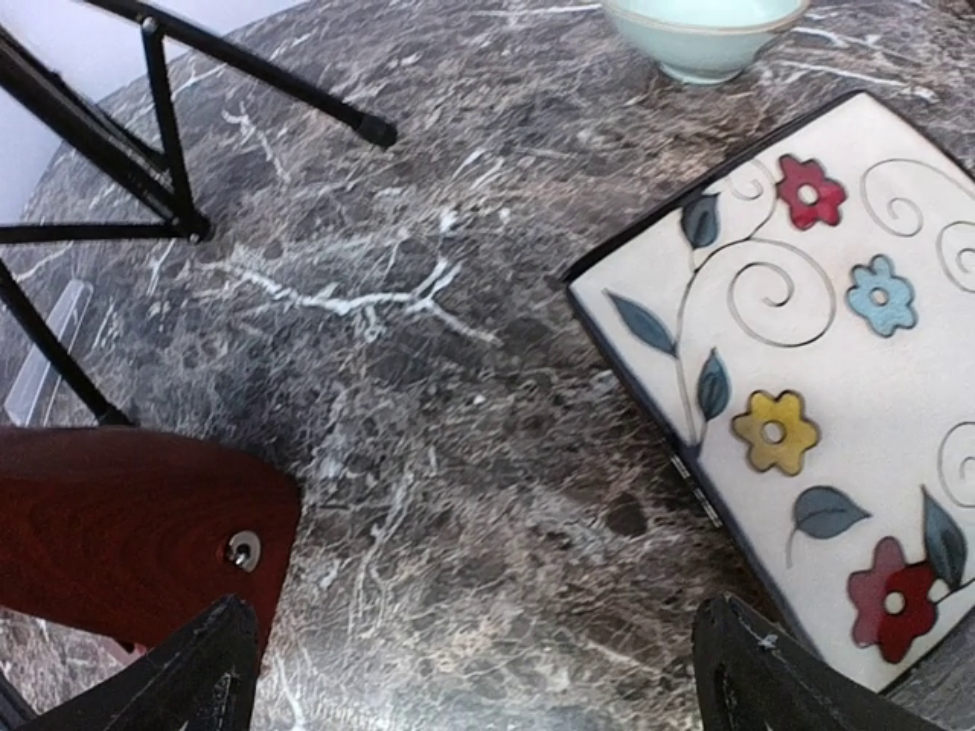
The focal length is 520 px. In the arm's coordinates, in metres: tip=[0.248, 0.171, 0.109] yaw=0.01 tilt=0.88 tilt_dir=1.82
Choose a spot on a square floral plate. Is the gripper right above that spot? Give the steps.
Square floral plate: at (783, 312)
Going straight down, the gripper lands at: (553, 603)
Gap right in the picture ≈ 0.103 m
Gap up in the picture ≈ 0.103 m
Picture right, in the arm's axes = (cos(yaw), sin(yaw)) = (cos(0.01), sin(0.01)) = (1.000, 0.010)
Picture up, in the arm's axes = (-sin(yaw), cos(yaw)) = (-0.010, 1.000)
Move = gap right × picture right + gap up × picture up = 0.103 × (1.000, 0.010) + 0.103 × (-0.010, 1.000) = (0.102, 0.104) m
Target = tip + move = (0.248, 0.171) + (0.102, 0.104) = (0.350, 0.275) m
Length of the move = √(0.102² + 0.104²) = 0.146 m
Lined up (within 0.02 m)? 0.146 ≥ 0.02, so no
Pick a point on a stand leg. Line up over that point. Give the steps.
Stand leg: at (22, 308)
Going straight down, the gripper lands at: (553, 603)
Gap right in the picture ≈ -0.256 m
Gap up in the picture ≈ 0.124 m
Picture right, in the arm's axes = (cos(yaw), sin(yaw)) = (cos(0.01), sin(0.01)) = (1.000, 0.010)
Picture up, in the arm's axes = (-sin(yaw), cos(yaw)) = (-0.010, 1.000)
Move = gap right × picture right + gap up × picture up = -0.256 × (1.000, 0.010) + 0.124 × (-0.010, 1.000) = (-0.257, 0.121) m
Target = tip + move = (0.248, 0.171) + (-0.257, 0.121) = (-0.009, 0.292) m
Length of the move = √((-0.257)² + 0.121²) = 0.284 m
Lined up already (within 0.02 m)? 0.284 ≥ 0.02, so no
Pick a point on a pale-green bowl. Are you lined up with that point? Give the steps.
Pale-green bowl: at (703, 41)
Going straight down, the gripper lands at: (553, 603)
Gap right in the picture ≈ 0.098 m
Gap up in the picture ≈ 0.226 m
Picture right, in the arm's axes = (cos(yaw), sin(yaw)) = (cos(0.01), sin(0.01)) = (1.000, 0.010)
Picture up, in the arm's axes = (-sin(yaw), cos(yaw)) = (-0.010, 1.000)
Move = gap right × picture right + gap up × picture up = 0.098 × (1.000, 0.010) + 0.226 × (-0.010, 1.000) = (0.096, 0.227) m
Target = tip + move = (0.248, 0.171) + (0.096, 0.227) = (0.344, 0.398) m
Length of the move = √(0.096² + 0.227²) = 0.246 m
Lined up (within 0.02 m)? 0.246 ≥ 0.02, so no
